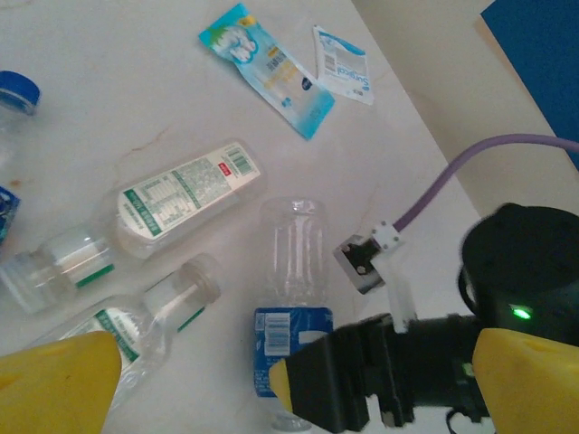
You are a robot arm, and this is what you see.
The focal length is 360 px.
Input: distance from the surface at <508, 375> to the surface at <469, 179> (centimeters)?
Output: roughly 61.4 cm
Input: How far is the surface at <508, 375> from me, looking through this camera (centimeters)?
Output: roughly 8.0 cm
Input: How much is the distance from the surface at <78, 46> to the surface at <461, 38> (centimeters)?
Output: roughly 53.2 cm
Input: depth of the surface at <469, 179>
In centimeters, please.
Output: roughly 62.3 cm
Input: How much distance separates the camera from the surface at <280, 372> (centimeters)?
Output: roughly 24.1 cm
